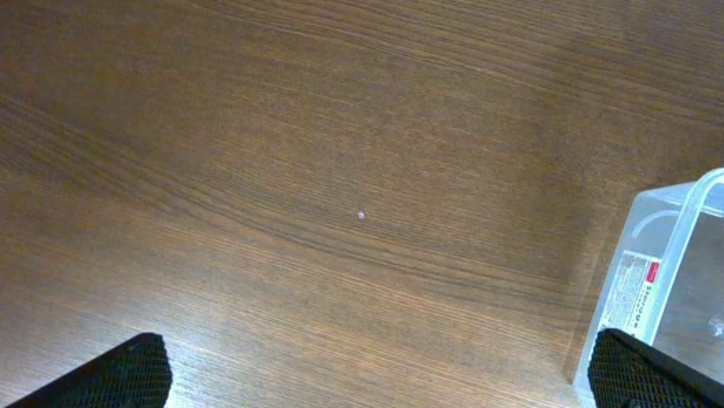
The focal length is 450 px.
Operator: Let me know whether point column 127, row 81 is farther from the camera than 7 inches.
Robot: yes
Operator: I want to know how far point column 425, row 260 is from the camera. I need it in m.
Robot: 0.348
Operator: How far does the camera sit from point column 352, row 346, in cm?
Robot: 35.7
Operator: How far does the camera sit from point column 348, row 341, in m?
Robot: 0.358
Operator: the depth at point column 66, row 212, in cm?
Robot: 39.6
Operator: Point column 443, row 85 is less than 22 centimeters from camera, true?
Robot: no
